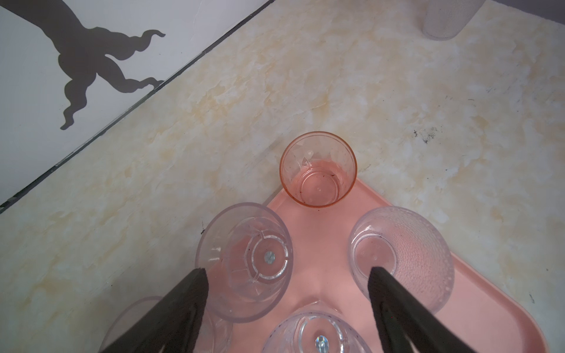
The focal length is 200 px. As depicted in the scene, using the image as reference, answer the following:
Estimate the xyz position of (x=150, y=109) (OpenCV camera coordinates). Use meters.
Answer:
(-0.263, -0.106, 0.382)

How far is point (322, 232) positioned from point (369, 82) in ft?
0.746

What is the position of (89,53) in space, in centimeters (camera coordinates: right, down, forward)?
(-34.2, -18.4, 34.2)

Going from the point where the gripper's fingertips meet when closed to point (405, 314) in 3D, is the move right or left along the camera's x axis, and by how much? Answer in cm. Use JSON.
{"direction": "right", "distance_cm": 4.1}

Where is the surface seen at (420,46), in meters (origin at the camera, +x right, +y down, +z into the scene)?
(0.217, -0.182, 0.317)

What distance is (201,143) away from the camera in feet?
1.078

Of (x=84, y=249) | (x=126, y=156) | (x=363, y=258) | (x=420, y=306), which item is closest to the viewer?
(x=420, y=306)

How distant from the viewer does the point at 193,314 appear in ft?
0.278

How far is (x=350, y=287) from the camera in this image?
0.215 metres

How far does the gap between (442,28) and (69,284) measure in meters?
0.648

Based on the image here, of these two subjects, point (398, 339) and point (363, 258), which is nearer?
point (398, 339)

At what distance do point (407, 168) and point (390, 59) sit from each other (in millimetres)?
177

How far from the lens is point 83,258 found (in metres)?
0.291

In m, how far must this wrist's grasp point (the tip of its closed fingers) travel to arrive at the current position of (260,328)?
0.170

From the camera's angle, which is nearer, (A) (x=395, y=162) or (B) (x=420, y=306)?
(B) (x=420, y=306)

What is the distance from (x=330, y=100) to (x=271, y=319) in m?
0.287

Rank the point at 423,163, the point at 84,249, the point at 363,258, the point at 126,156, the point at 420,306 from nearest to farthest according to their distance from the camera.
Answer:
1. the point at 420,306
2. the point at 363,258
3. the point at 423,163
4. the point at 84,249
5. the point at 126,156

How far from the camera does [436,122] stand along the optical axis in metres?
0.267

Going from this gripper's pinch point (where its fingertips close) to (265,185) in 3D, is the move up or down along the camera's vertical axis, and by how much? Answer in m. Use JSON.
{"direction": "up", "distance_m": 0.027}

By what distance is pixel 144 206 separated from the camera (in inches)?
12.00

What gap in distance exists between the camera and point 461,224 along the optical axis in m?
0.220

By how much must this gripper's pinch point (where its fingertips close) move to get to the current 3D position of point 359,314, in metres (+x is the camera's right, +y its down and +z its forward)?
(0.078, 0.092, 0.111)

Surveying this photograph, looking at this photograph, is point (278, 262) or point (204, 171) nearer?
point (278, 262)

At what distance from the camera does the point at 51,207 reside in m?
0.337

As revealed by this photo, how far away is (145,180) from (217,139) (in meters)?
0.131

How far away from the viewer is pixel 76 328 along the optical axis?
0.256m

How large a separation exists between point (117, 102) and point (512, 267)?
64.4cm
